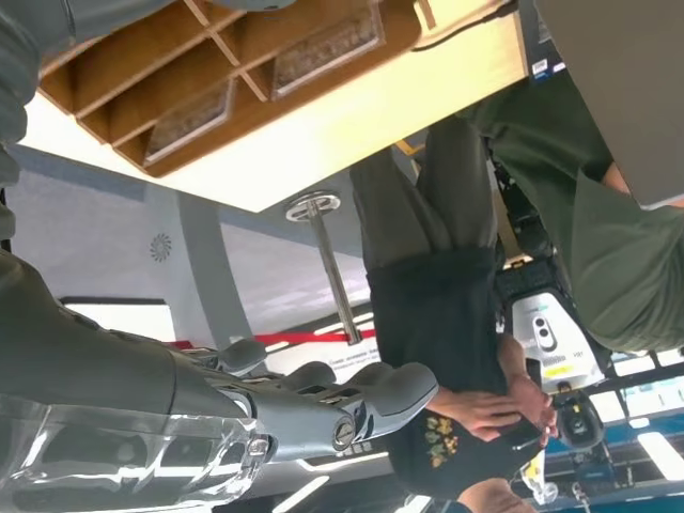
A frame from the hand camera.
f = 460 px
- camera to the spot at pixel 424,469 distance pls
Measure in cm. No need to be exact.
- Its depth is about 117 centimetres.
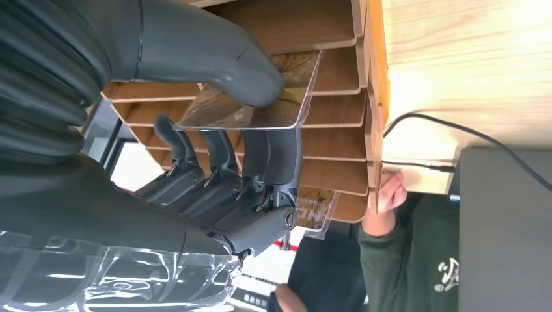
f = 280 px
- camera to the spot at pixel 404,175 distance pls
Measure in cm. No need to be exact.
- Its depth is about 47 centimetres.
